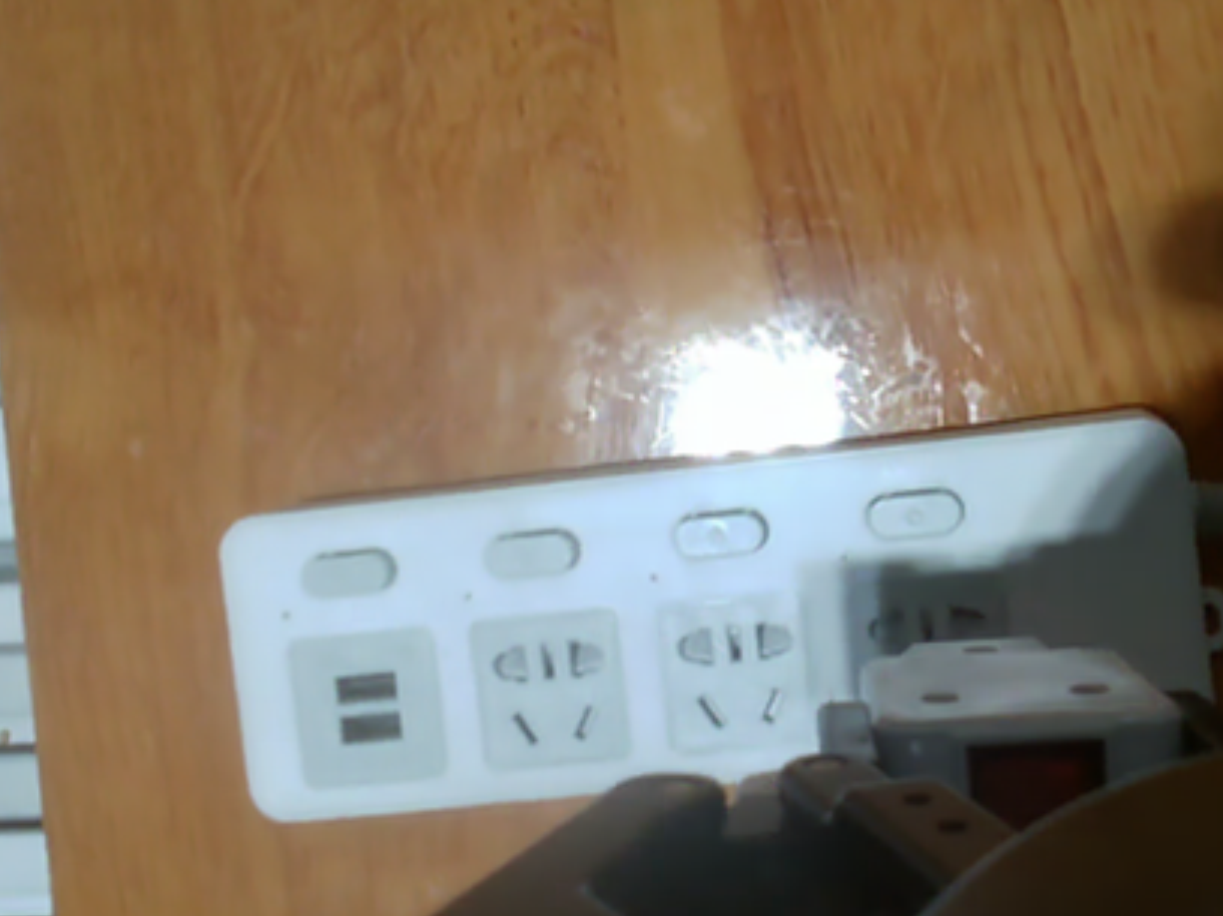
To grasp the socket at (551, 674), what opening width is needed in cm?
Approximately 3.2 cm.
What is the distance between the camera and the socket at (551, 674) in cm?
Somewhere near 29.7 cm.
